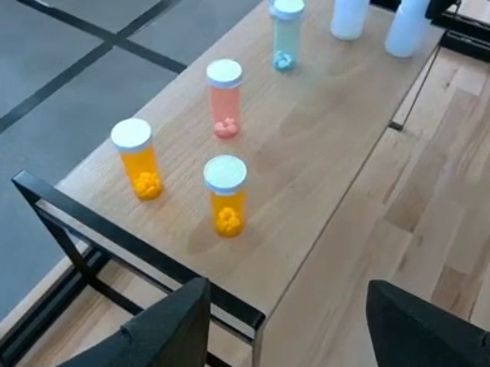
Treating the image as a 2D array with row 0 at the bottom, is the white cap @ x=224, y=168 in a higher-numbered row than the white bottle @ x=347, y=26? No.
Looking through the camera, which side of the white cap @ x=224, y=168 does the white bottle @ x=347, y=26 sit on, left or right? Right.
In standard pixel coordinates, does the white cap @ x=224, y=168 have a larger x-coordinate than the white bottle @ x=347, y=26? No.
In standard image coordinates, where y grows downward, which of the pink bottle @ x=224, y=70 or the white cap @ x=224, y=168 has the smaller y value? The pink bottle.
